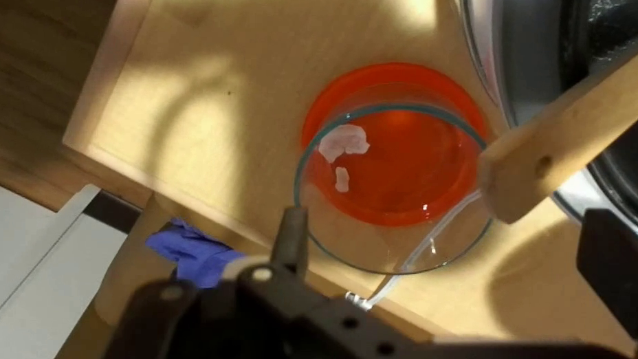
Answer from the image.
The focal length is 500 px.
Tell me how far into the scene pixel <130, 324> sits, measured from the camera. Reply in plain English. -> From where the picture was taken, pixel <130, 324> is about 10.0 centimetres away.
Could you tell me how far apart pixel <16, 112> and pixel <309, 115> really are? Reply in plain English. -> A straight line from pixel <16, 112> to pixel <309, 115> would be 133.7 centimetres long.
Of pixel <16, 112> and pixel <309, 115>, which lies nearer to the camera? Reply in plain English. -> For pixel <16, 112> versus pixel <309, 115>, closer to the camera is pixel <309, 115>.
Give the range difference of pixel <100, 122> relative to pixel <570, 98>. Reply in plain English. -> The difference in camera distance, pixel <100, 122> minus pixel <570, 98>, is 30.4 centimetres.
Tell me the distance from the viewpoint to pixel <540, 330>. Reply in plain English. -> Pixel <540, 330> is at a depth of 55.8 centimetres.
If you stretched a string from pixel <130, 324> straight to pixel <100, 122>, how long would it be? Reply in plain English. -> Measured point to point, pixel <130, 324> and pixel <100, 122> are 40.3 centimetres apart.
